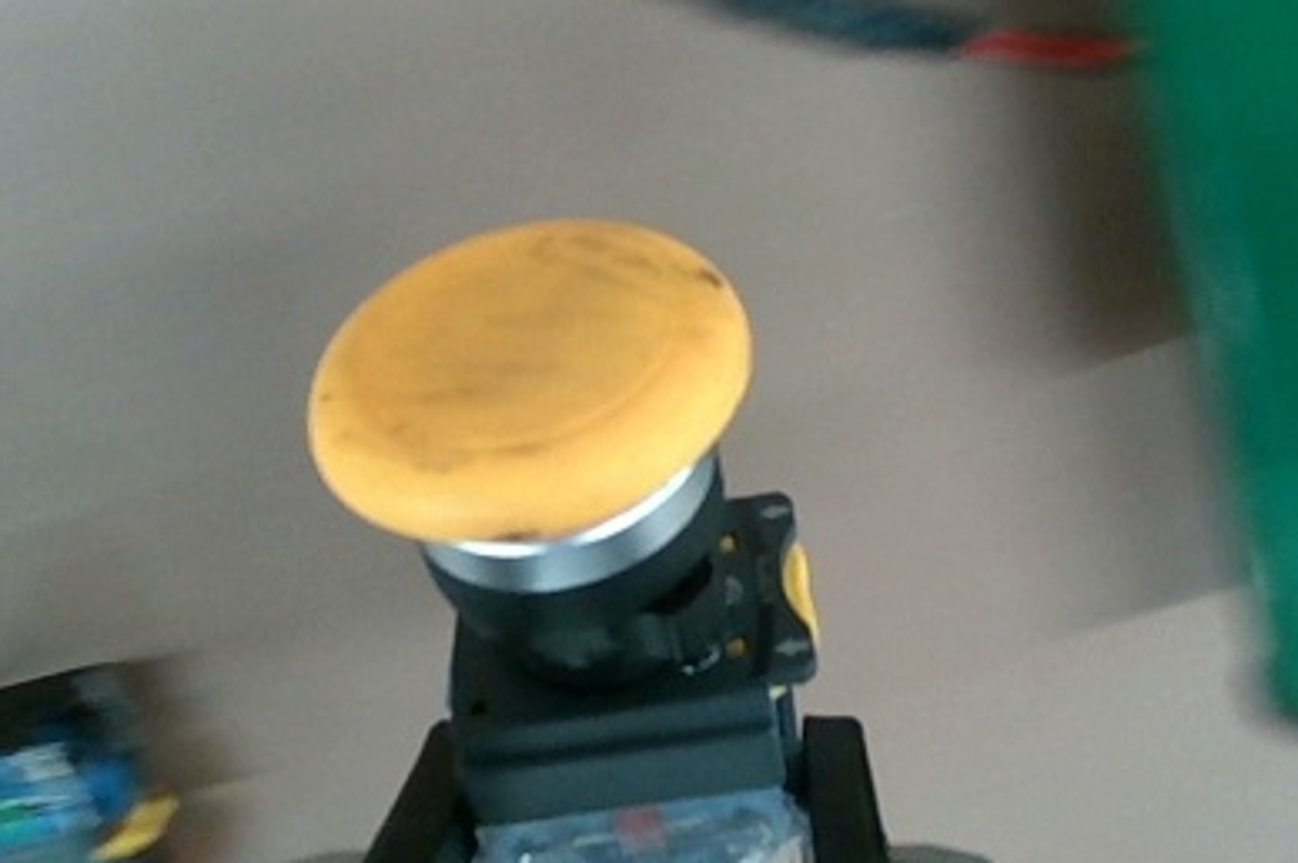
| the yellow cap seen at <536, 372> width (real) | 3.8cm |
